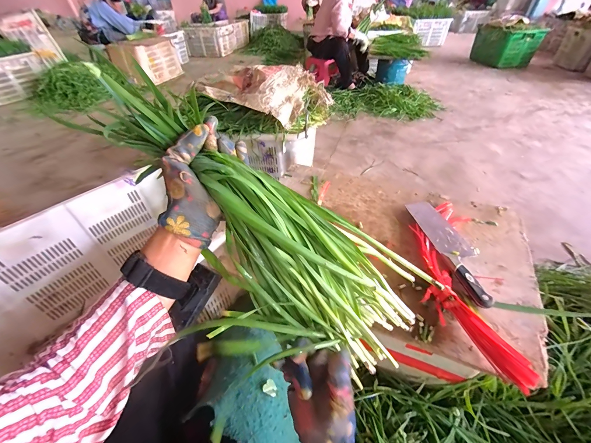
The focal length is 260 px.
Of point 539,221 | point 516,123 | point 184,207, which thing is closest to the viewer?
point 184,207

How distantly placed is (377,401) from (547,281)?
0.67 m

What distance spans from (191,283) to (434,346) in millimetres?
399

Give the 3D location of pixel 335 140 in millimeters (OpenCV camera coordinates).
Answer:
(268, -543, 1718)

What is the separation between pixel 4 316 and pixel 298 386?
36.81 inches

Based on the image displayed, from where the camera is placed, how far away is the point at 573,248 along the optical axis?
39.97 inches

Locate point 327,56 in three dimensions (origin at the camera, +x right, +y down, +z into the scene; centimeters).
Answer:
(27.9, -144.6, 226.0)

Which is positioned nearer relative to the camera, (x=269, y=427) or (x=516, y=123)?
(x=269, y=427)

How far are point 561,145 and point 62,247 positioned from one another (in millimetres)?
2587

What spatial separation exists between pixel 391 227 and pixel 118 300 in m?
0.54

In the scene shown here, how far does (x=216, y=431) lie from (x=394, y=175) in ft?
4.48

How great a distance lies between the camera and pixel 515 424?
1.798 feet

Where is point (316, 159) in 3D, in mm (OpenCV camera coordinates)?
(116, -349, 1445)

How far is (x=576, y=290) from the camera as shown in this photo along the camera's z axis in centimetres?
72.3

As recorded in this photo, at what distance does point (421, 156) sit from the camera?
154.2cm

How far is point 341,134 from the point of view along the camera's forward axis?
1757 mm

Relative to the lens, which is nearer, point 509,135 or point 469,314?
point 469,314

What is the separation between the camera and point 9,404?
0.20 meters

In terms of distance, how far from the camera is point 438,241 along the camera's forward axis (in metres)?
0.56

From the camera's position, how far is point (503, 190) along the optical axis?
4.248 feet

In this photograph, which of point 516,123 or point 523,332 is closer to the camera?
point 523,332

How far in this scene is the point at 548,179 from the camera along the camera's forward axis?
55.01 inches

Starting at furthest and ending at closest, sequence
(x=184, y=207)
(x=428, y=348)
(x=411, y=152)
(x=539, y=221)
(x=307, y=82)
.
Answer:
(x=411, y=152) > (x=539, y=221) > (x=307, y=82) > (x=428, y=348) > (x=184, y=207)
